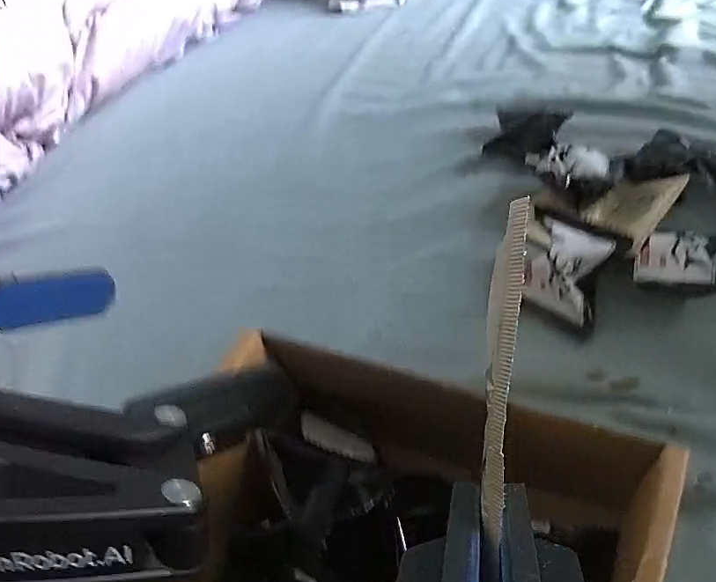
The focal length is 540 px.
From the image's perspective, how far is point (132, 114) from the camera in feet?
2.119

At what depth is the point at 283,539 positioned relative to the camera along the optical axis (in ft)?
0.634

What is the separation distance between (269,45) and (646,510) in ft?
2.236

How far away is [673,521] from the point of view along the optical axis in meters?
0.130

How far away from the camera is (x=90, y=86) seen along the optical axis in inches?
26.48

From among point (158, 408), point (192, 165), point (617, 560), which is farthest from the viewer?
point (192, 165)

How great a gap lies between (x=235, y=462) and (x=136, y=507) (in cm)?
13.1

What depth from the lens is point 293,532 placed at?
190 mm

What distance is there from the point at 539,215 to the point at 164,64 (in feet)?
2.274

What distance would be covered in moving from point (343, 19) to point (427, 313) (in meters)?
0.518

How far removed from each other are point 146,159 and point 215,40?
0.331 m

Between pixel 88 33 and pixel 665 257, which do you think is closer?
pixel 665 257

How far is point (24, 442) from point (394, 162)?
1.107ft

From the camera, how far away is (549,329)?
26.4cm

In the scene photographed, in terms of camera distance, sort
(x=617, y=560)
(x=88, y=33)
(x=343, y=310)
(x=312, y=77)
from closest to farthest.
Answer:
(x=617, y=560) < (x=343, y=310) < (x=312, y=77) < (x=88, y=33)

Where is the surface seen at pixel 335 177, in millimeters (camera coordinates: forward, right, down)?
(403, -18, -85)

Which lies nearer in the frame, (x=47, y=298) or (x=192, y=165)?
(x=47, y=298)

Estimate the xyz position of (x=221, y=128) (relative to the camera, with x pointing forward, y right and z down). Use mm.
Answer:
(521, -142, -164)

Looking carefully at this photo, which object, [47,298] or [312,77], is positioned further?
[312,77]

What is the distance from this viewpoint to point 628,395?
0.228 m

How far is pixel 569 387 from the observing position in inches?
9.44

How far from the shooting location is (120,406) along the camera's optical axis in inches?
12.63

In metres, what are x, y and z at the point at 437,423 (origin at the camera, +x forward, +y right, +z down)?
(0.211, 0.031, 0.053)
